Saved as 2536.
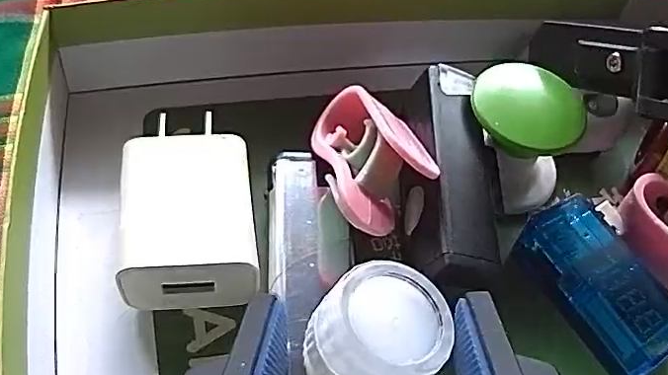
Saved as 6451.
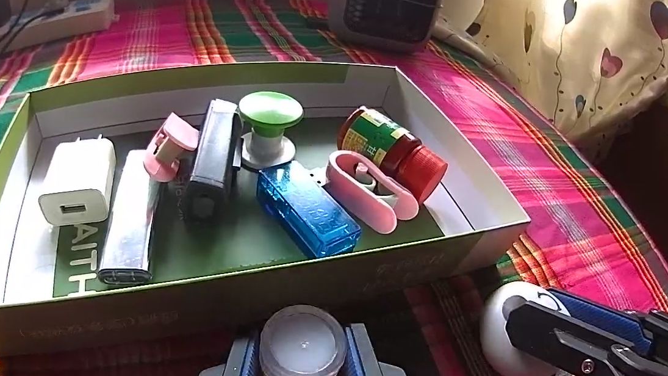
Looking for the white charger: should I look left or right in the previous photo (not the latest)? left
